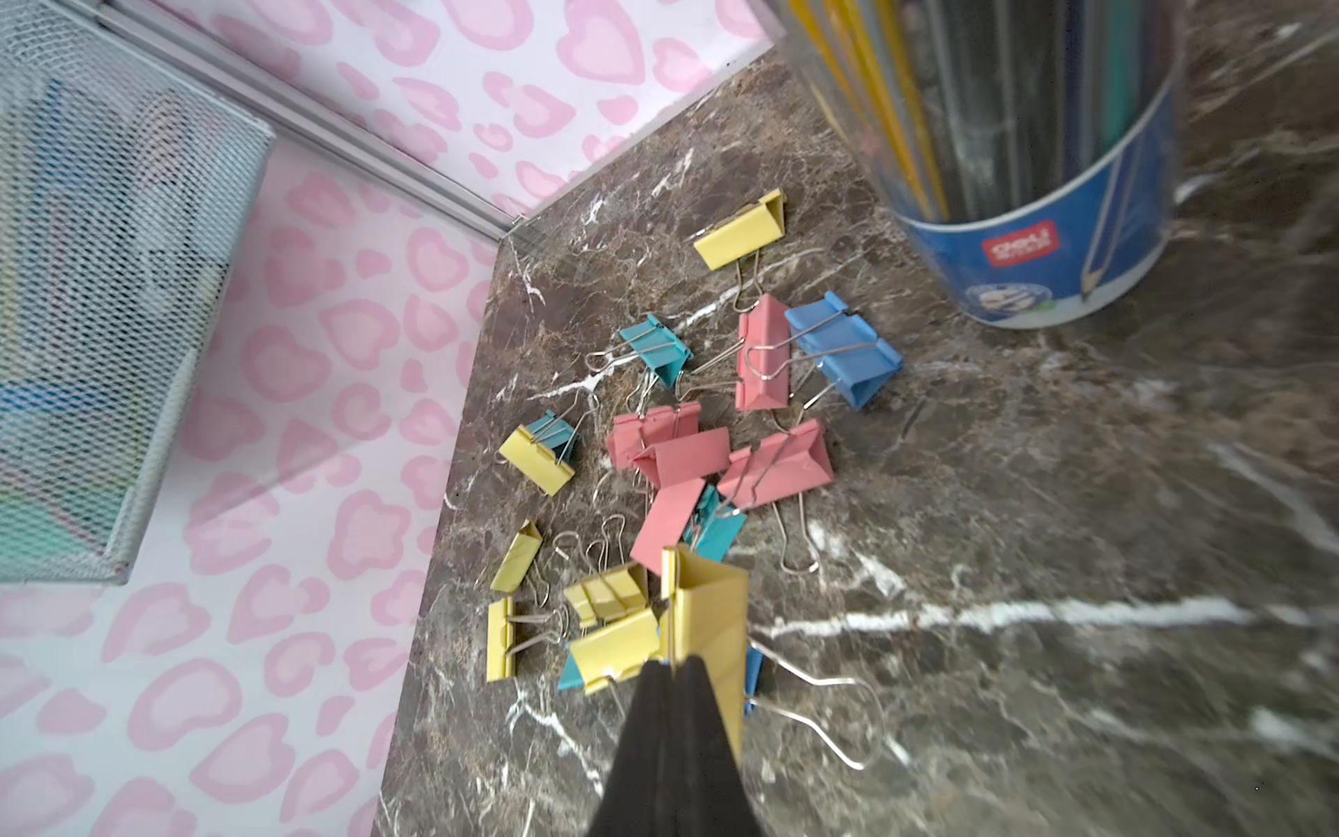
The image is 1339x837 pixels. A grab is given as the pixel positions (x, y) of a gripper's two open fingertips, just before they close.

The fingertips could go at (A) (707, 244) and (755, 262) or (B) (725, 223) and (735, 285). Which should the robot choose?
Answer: B

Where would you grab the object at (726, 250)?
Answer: [[739, 202], [754, 285]]

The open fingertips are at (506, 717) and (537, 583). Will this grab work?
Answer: Yes

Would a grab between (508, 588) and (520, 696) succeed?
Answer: No

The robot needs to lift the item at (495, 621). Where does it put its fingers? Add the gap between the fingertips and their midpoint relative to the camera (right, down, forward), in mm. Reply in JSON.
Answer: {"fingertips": [[501, 588], [534, 692]], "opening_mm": 89, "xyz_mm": [-111, 151, 352]}

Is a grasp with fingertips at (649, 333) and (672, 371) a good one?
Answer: No

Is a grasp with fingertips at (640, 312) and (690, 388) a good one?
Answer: Yes

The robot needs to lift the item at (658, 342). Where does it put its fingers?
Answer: [[639, 317], [684, 392]]

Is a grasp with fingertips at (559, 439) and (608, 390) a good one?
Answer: No

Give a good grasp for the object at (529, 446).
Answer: [[528, 502], [568, 417]]

